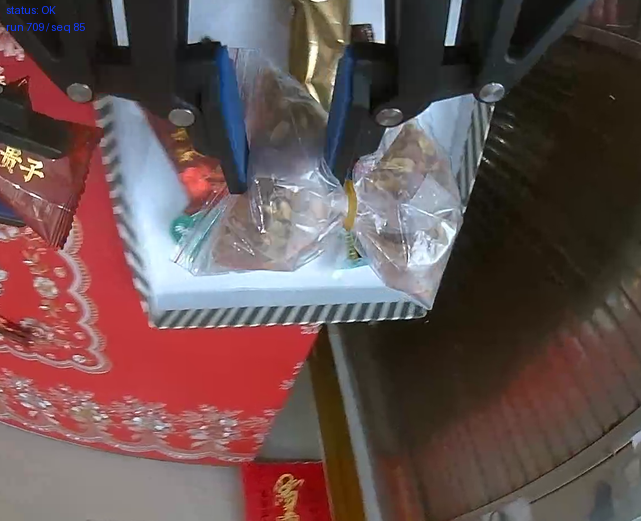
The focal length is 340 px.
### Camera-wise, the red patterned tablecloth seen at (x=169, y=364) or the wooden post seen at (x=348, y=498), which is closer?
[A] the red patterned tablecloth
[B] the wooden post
[A]

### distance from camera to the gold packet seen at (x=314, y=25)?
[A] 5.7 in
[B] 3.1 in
[A]

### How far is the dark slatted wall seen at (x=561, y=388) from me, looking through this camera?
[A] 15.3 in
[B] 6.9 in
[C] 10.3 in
[C]

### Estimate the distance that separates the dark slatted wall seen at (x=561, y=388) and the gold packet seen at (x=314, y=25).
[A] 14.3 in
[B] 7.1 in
[A]

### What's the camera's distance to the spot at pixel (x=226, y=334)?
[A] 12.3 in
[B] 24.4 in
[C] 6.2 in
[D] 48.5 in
[A]

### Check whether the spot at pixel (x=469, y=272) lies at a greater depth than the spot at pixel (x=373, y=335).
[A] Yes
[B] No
[B]

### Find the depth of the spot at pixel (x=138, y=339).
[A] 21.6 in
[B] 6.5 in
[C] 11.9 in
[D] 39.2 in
[C]

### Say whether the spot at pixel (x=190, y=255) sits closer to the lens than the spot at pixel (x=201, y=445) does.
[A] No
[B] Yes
[B]

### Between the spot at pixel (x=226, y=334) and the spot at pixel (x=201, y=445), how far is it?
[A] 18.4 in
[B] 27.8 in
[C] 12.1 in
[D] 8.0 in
[C]

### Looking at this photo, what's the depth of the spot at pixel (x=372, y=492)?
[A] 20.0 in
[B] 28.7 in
[A]

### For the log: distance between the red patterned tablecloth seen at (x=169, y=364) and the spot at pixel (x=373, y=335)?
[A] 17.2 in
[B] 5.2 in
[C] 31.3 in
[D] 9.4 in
[A]

